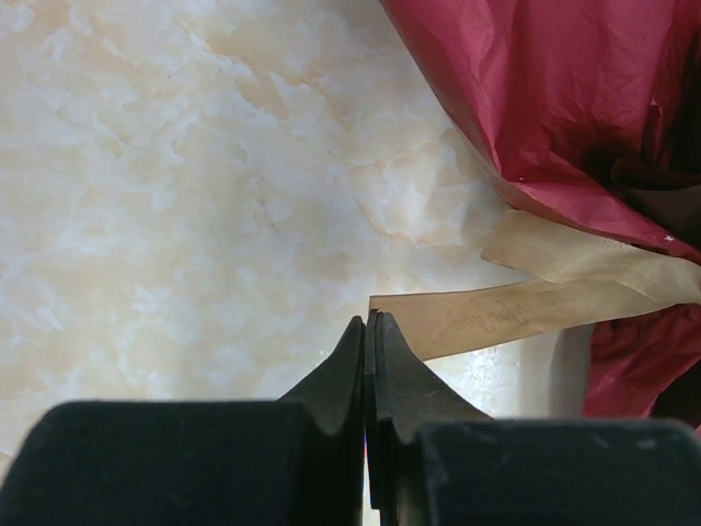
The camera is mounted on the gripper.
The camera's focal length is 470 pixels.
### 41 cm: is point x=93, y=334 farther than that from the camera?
no

